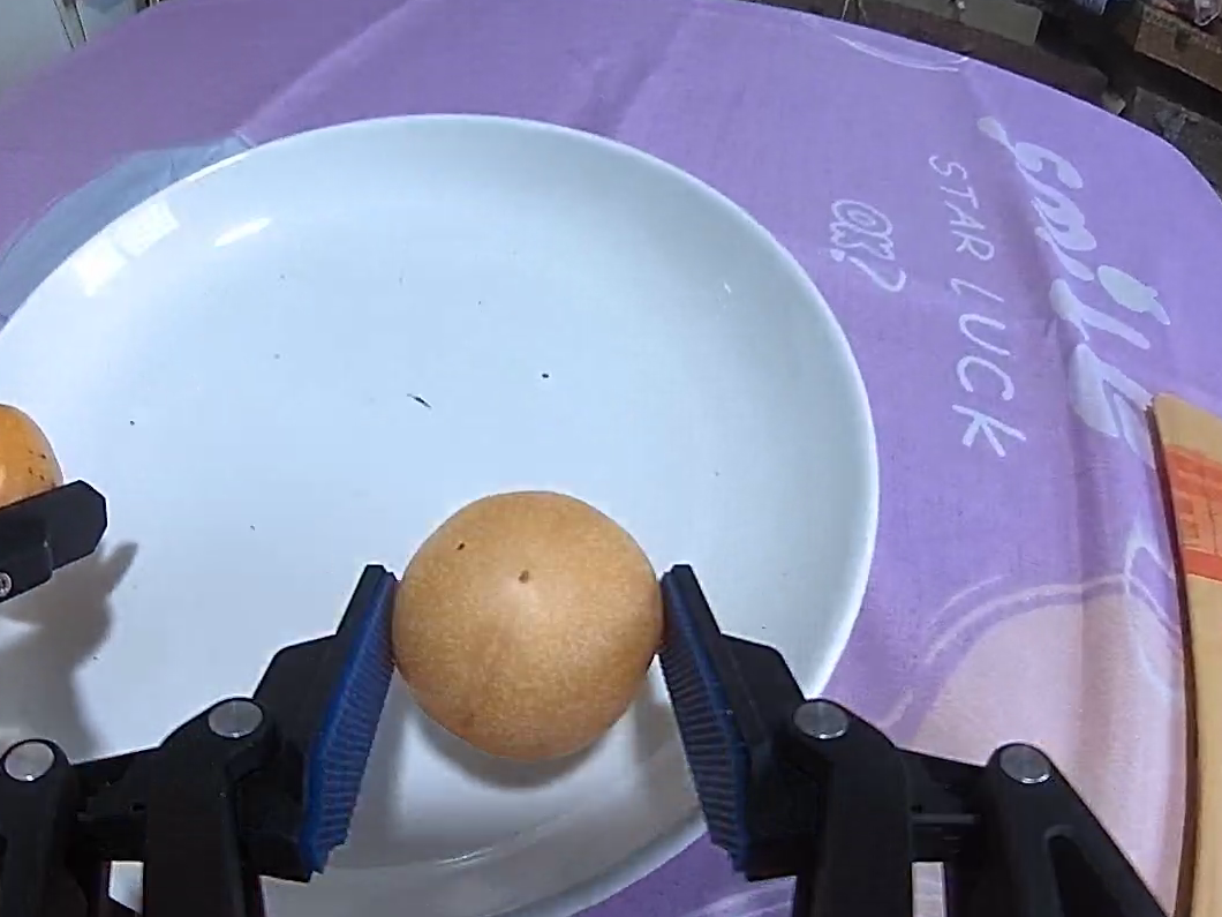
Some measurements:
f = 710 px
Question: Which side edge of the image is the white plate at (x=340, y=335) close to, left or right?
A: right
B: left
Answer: B

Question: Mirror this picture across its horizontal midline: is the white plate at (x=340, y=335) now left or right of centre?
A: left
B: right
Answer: A

